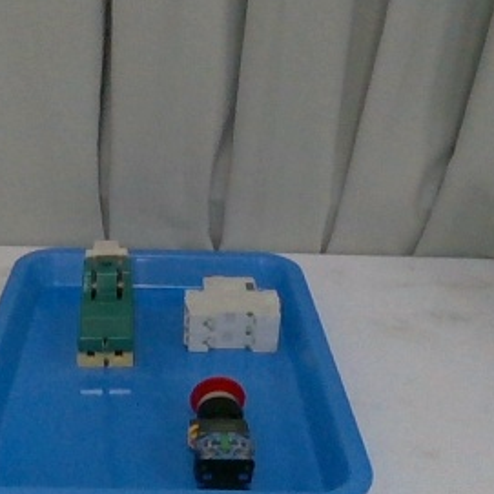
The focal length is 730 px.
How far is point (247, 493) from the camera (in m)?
0.418
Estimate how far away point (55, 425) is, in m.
0.513
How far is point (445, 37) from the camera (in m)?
0.628
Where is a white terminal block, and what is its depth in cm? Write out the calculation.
Position in the image: (232, 314)
Edges: (185, 314), (279, 314)
Apparent size = 279 - 185 = 94 px
True size ≈ 7.5 cm
Distance = focal length × true size / apparent size = 730 × 7.5 / 94 = 58.2 cm
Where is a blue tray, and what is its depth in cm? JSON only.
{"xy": [50, 432], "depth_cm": 50.7}
